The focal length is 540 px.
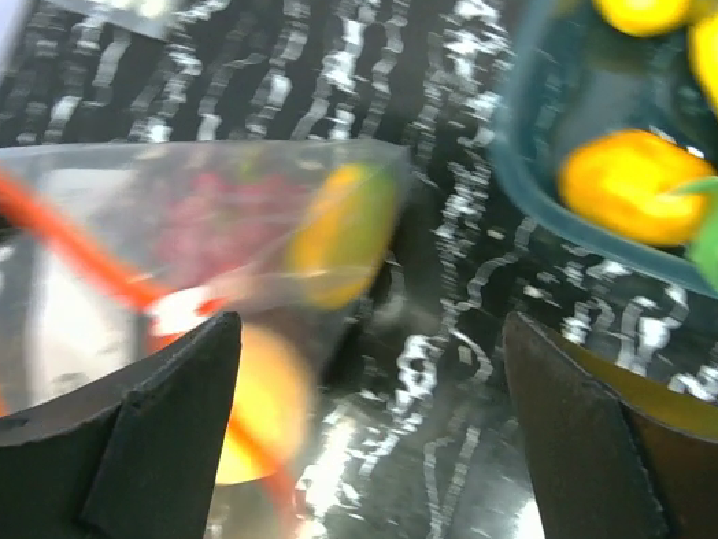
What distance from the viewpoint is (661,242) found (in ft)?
1.025

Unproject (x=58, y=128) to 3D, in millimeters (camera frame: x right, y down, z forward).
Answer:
(-302, -142, 542)

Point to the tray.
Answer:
(536, 198)

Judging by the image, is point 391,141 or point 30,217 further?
point 391,141

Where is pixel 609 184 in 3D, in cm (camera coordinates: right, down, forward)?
(14.9, -5.1, 31.3)

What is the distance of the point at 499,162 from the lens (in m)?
0.392

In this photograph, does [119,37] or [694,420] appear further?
[119,37]

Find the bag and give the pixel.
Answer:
[208, 211]

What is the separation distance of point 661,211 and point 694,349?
99mm

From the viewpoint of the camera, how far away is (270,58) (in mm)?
472

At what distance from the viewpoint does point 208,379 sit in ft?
0.406

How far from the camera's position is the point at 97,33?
0.544m

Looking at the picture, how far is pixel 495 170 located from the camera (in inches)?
15.45

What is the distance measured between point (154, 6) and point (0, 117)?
8.25 inches

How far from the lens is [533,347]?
0.122 m

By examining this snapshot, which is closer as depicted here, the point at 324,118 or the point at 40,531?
the point at 40,531

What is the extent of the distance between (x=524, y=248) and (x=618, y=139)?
0.316 ft

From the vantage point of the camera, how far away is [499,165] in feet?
1.283

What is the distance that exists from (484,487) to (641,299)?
0.540 ft
